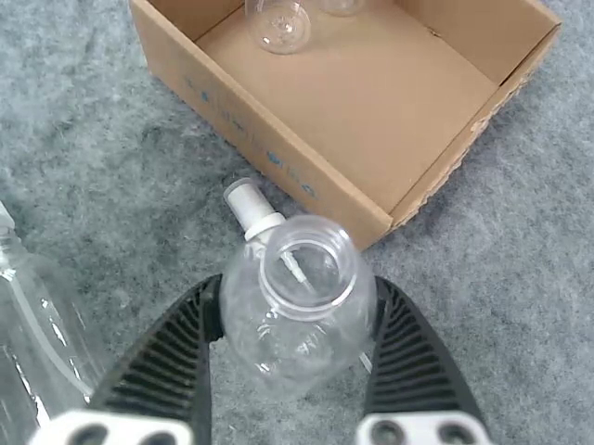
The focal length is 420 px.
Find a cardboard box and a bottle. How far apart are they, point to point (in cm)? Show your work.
Cardboard box: pixel (359, 120), depth ~ 24.2 cm
Bottle: pixel (298, 286), depth ~ 11.3 cm
Gap in the image plane ~ 8.3 cm
Depth gap = 24.2 - 11.3 = 12.9 cm
Distance = sqrt(gap in the image plane**2 + depth gap**2) = sqrt(8.3**2 + 12.9**2) = 15.3 cm
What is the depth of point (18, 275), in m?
0.194
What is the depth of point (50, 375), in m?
0.184
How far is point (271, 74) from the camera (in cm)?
24.4
